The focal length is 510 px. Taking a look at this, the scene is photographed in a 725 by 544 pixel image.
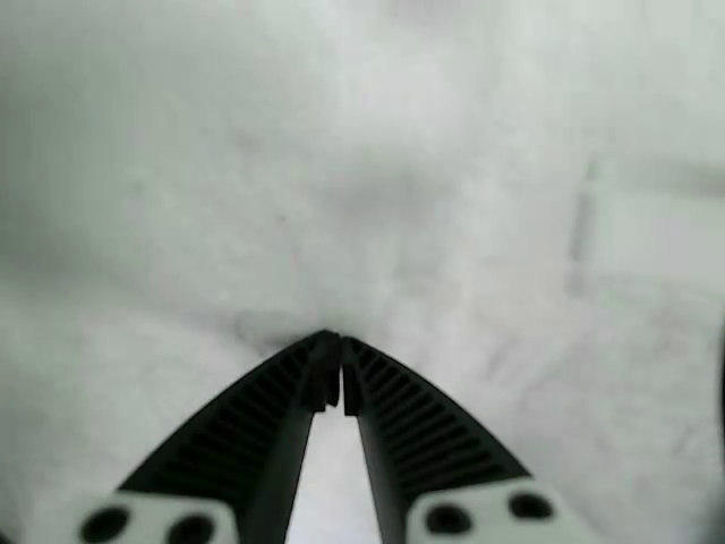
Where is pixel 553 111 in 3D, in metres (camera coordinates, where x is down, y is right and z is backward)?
(-0.044, 0.052, -0.140)

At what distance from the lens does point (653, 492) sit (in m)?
0.205

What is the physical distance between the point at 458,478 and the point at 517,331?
0.097 meters

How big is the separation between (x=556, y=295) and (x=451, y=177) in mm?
54

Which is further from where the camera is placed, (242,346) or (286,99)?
(242,346)

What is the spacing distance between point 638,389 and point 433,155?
113mm

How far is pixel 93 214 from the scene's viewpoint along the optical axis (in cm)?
15.7

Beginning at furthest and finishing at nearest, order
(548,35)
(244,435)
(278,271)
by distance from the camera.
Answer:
(278,271) → (548,35) → (244,435)

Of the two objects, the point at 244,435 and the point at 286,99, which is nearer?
the point at 244,435

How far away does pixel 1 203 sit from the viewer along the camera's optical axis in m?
0.156

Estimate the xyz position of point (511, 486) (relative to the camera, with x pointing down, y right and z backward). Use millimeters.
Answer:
(32, 22, -77)

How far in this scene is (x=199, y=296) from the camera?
17.0cm

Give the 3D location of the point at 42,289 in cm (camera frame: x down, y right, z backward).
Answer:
(0.6, -10.5, -16.8)

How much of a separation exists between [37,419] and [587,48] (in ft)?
0.732

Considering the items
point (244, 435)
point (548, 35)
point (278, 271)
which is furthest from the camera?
point (278, 271)

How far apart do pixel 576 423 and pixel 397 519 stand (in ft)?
0.437

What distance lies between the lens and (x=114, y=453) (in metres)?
0.200

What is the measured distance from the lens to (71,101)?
0.143m

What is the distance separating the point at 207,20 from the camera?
133mm

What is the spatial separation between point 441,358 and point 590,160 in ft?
0.260

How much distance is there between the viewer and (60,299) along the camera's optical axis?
170 millimetres

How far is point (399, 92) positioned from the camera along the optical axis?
0.457 ft
